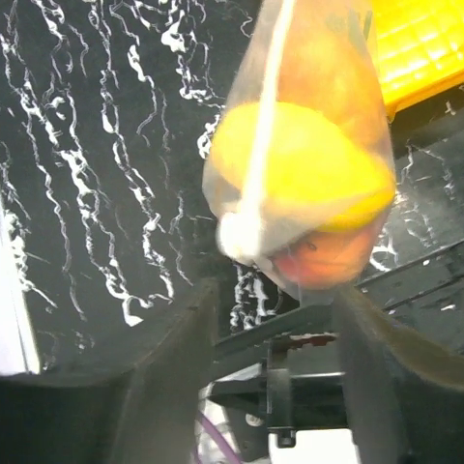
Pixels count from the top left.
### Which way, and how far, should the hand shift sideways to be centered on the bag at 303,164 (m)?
right 0.015 meters

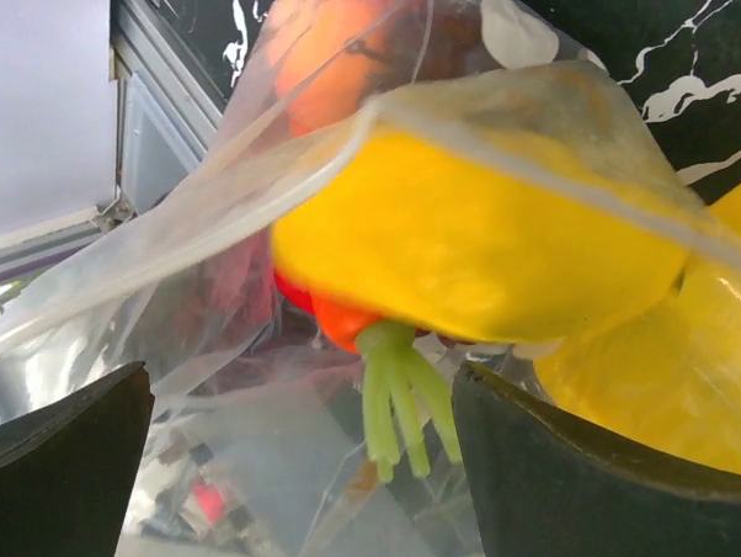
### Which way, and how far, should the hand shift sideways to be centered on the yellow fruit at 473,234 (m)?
right 0.054 meters

